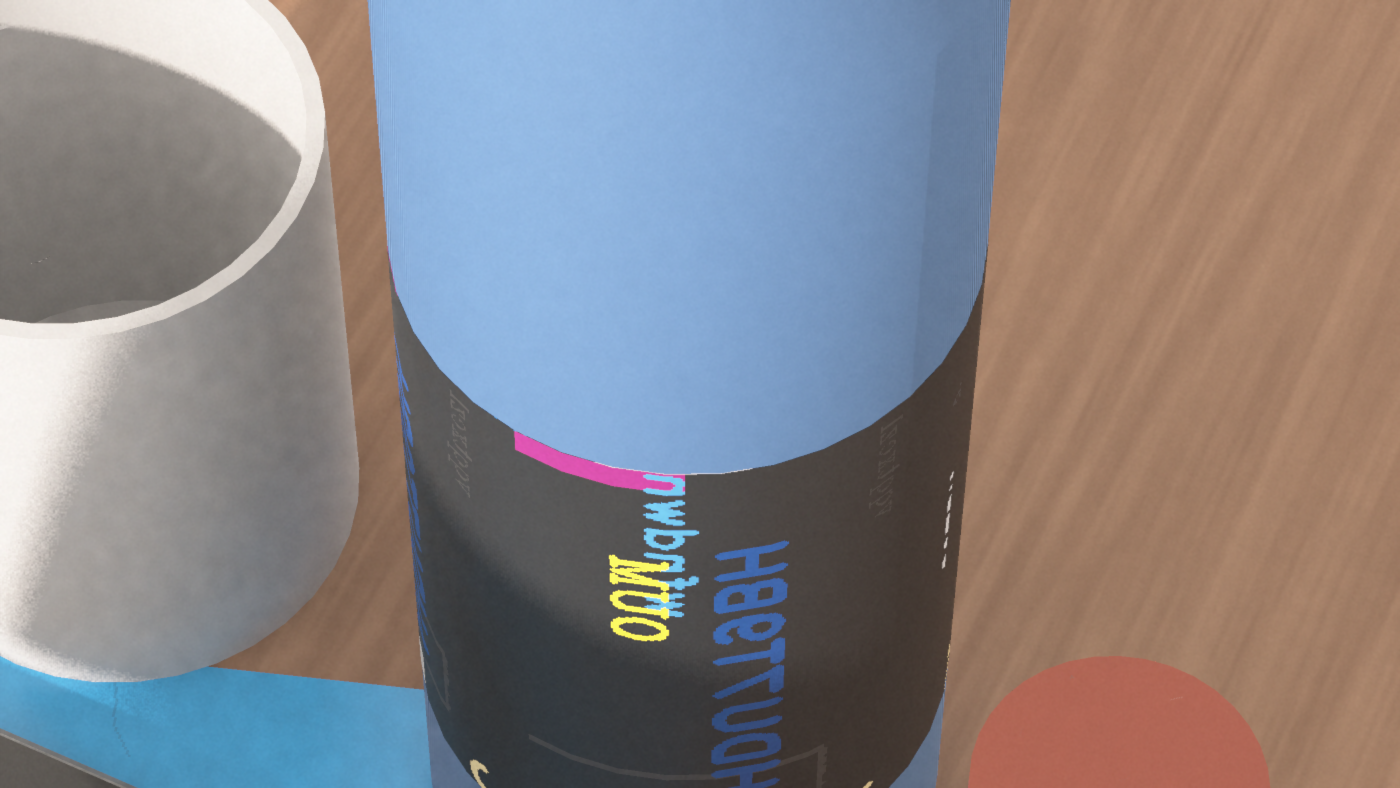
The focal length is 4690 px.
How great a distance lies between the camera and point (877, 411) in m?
0.666

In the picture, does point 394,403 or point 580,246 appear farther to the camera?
point 394,403

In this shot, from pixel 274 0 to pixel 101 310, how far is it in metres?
0.082

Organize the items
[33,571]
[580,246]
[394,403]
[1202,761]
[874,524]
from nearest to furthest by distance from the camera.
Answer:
[1202,761] → [580,246] → [874,524] → [33,571] → [394,403]

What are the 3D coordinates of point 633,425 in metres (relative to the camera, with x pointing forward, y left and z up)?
(0.654, 0.009, -0.004)

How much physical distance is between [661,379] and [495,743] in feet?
0.400

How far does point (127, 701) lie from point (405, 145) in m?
0.212

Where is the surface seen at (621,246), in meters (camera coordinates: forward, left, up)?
(0.620, 0.010, 0.019)

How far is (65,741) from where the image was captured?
816 millimetres

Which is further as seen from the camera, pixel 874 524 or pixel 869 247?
pixel 874 524

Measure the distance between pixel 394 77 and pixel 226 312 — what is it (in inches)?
5.07

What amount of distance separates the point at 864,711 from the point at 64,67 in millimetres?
186

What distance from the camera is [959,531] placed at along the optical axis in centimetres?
74.0

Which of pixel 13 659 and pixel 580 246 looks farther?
pixel 13 659

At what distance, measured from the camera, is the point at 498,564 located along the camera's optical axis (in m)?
0.701

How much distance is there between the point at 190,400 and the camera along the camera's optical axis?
0.761 meters

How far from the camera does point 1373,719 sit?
82.1 centimetres

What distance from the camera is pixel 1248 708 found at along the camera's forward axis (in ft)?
2.696

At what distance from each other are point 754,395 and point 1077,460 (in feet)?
0.697

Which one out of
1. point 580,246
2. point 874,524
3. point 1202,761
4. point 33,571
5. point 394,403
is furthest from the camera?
point 394,403

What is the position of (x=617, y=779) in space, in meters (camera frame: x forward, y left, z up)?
(0.736, 0.013, -0.060)

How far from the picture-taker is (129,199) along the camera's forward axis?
2.755ft

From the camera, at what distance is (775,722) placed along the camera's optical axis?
723 millimetres
